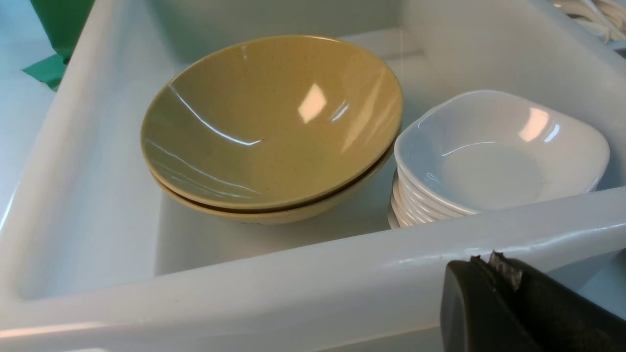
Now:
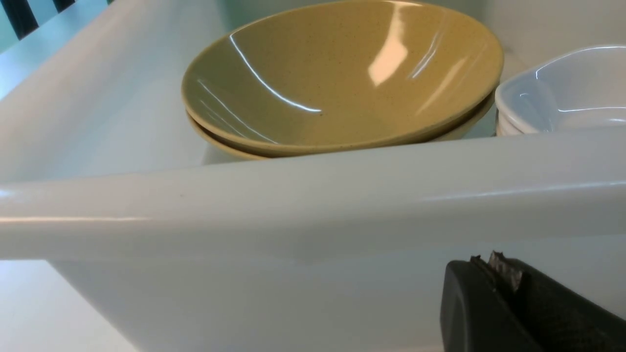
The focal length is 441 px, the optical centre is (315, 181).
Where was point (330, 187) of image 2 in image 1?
[274, 290]
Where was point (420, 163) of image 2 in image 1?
[330, 265]
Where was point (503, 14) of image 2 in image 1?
[414, 19]
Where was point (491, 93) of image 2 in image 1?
[393, 142]
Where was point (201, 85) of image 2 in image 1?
[158, 148]
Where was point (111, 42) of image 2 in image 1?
[74, 128]
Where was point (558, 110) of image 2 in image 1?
[441, 155]
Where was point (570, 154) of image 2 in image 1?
[419, 251]
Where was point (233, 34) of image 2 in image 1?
[172, 83]
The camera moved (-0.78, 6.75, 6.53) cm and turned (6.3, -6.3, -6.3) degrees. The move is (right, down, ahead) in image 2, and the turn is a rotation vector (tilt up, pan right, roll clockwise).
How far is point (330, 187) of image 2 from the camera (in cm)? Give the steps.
Same point in image 1: (274, 290)
Lens distortion: small
With the camera's turn undone = (274, 290) rotated by (-6.3, 6.3, 6.3) degrees = (307, 340)
Disparity in y = 340 − 187 = 153 px
Pixels from centre = 340 − 181 = 159 px
Depth = (focal length × move down − pixels from centre × move ahead) / disparity = (441 × 6.75 − 159 × 6.53) / 153 = (2976.75 − 1038.27) / 153 = 1938.48 / 153 = 12.7 cm
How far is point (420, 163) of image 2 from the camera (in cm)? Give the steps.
Same point in image 1: (330, 265)
Lens distortion: small
With the camera's turn undone = (330, 265) rotated by (-6.3, 6.3, 6.3) degrees = (368, 321)
Disparity in y = 321 − 163 = 158 px
Pixels from centre = 321 − 181 = 140 px
Depth = (focal length × move down − pixels from centre × move ahead) / disparity = (441 × 6.75 − 140 × 6.53) / 158 = (2976.75 − 914.2) / 158 = 2062.55 / 158 = 13.1 cm
